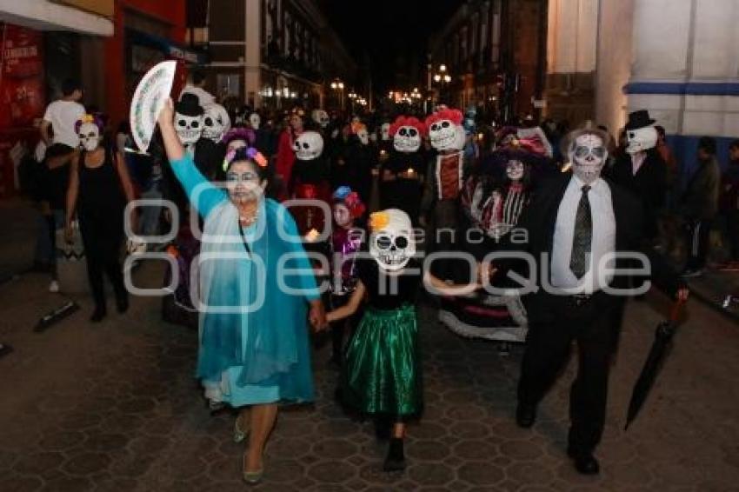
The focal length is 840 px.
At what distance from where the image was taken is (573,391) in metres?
5.25

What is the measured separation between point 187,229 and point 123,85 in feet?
41.1

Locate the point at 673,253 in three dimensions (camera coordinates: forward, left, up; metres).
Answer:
(12.59, -4.55, -0.11)

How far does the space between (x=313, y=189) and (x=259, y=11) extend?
3241cm

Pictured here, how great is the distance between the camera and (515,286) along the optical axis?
740cm

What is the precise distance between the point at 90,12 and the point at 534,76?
76.6 ft

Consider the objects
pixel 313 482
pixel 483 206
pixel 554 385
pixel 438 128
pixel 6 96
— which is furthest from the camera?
pixel 6 96

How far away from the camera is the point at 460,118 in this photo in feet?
33.1

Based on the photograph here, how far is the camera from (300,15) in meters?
57.2

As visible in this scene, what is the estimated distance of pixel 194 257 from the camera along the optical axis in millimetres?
7574

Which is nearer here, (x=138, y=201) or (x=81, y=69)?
(x=138, y=201)

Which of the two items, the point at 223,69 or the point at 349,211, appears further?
the point at 223,69

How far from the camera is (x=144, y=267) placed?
10.9m

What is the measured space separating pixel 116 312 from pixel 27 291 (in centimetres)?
155

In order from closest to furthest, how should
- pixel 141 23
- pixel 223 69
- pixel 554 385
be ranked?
1. pixel 554 385
2. pixel 141 23
3. pixel 223 69

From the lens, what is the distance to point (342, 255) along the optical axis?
6805 millimetres

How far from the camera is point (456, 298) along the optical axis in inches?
304

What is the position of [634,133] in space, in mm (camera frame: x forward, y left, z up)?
(9242, -2907, 1237)

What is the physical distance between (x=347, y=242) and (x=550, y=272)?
6.89 feet

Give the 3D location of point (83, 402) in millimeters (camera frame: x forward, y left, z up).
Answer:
(6172, 2101, -1145)

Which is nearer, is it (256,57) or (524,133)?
(524,133)

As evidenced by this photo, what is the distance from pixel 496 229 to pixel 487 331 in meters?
0.98

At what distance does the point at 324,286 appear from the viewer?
7.30 meters
